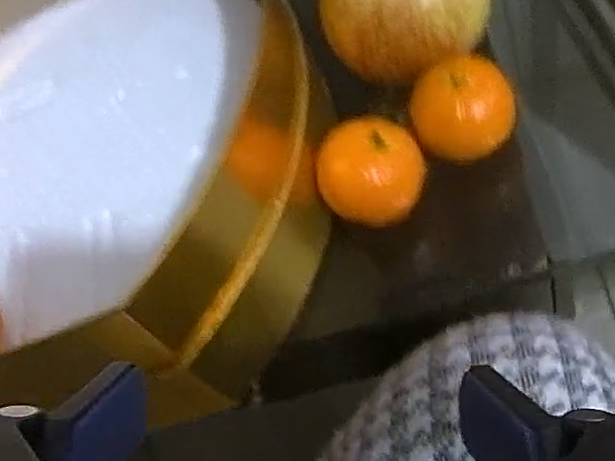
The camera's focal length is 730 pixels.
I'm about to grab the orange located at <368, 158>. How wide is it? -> 44 millimetres
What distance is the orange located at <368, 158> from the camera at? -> 278 millimetres
